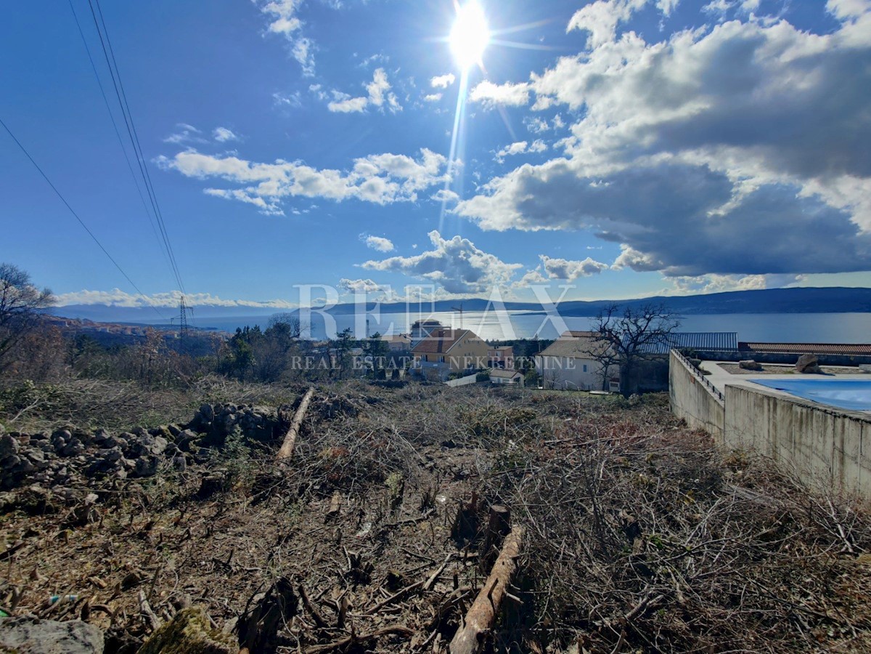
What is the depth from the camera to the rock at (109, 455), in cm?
478.5
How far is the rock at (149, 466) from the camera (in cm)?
487.5
